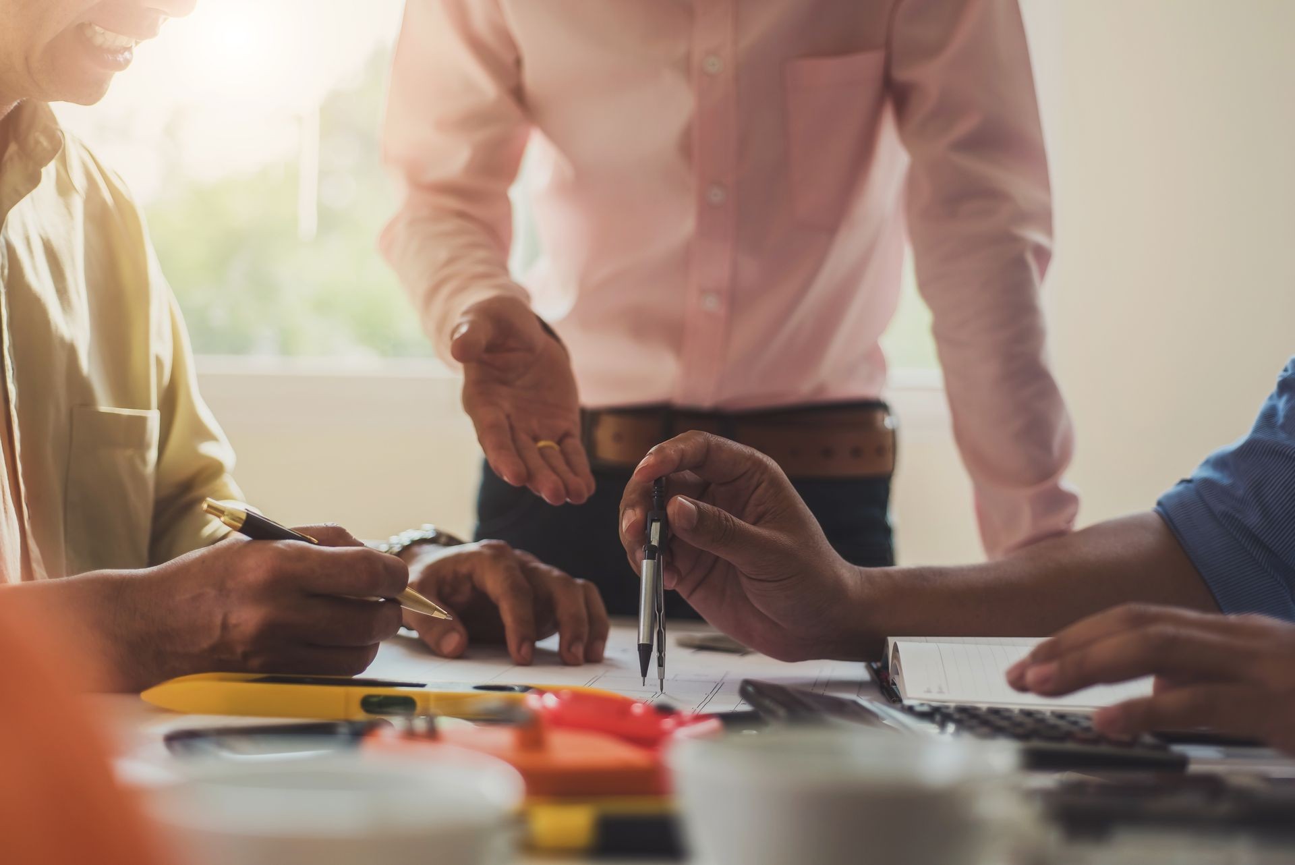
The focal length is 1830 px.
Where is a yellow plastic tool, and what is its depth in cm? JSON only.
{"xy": [338, 697], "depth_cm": 102.0}
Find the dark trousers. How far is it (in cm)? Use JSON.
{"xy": [601, 529], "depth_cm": 166.8}
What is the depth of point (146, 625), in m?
1.10
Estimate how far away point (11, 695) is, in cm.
63.8
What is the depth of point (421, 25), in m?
1.79
